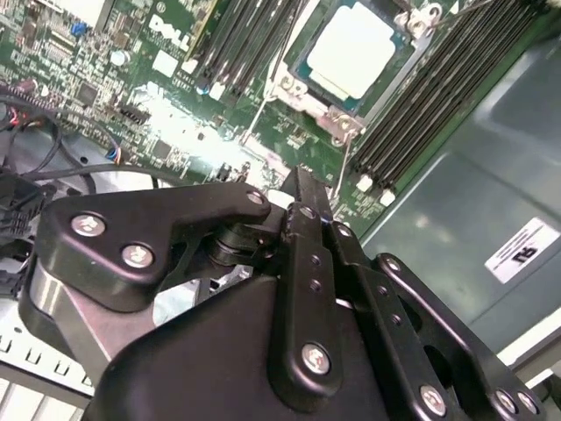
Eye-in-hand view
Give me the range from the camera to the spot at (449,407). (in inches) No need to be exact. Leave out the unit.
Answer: 3
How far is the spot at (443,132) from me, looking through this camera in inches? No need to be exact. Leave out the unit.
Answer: 9
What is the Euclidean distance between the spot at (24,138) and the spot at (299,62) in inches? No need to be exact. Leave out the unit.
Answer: 8
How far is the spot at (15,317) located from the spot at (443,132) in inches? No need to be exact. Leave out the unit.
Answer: 12
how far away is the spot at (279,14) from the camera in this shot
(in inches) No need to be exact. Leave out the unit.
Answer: 8
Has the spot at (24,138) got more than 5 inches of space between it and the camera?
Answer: yes
